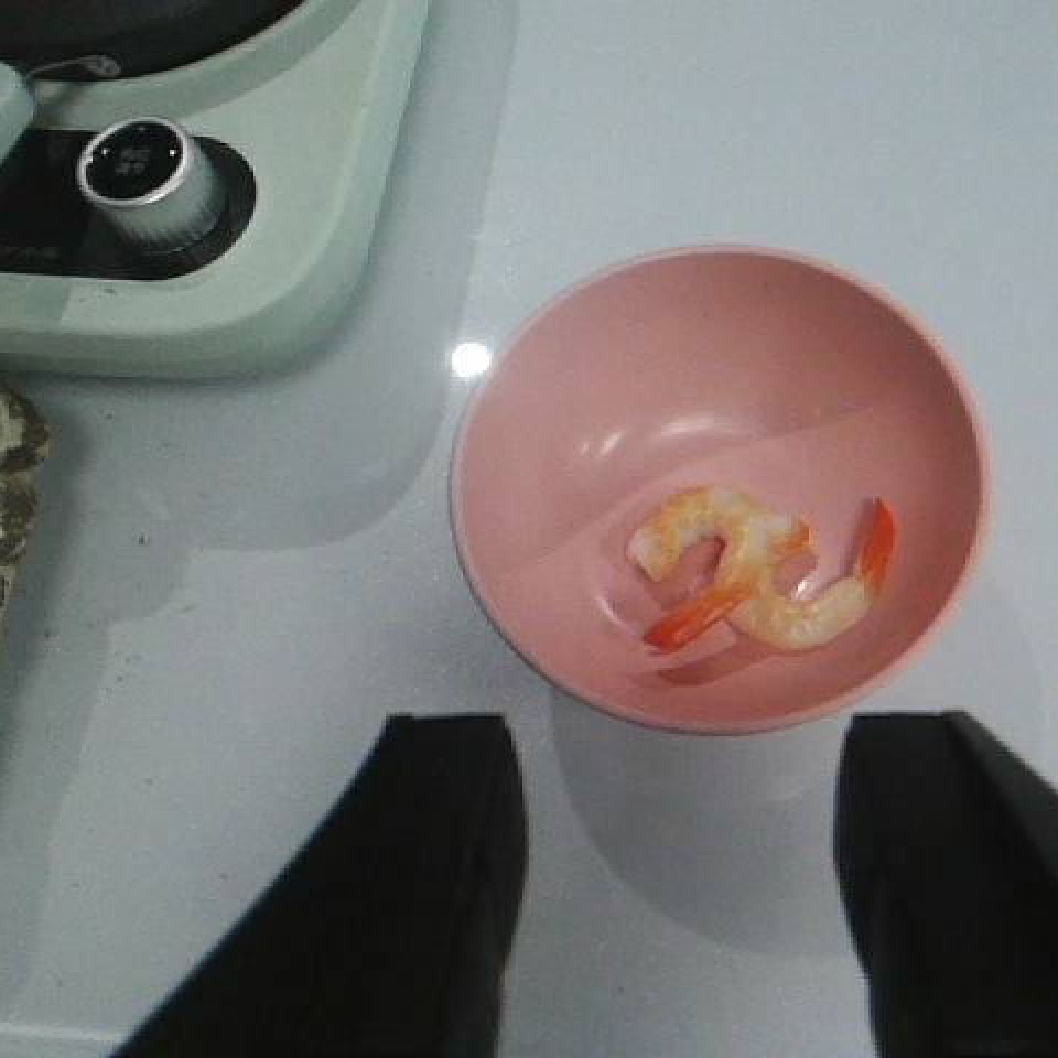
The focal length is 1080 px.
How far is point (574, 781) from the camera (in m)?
0.299
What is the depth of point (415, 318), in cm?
36.6
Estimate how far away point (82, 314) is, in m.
0.303
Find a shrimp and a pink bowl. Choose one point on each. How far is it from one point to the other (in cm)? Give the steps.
Shrimp: at (757, 538), depth ≈ 30.2 cm
Pink bowl: at (702, 364), depth ≈ 31.7 cm
Difference in the image plane ≈ 5.3 cm
Depth difference = 31.7 − 30.2 = 1.5 cm
Distance = √(difference in the image plane² + depth difference²) = √(5.3² + 1.5²) = 5.5 cm
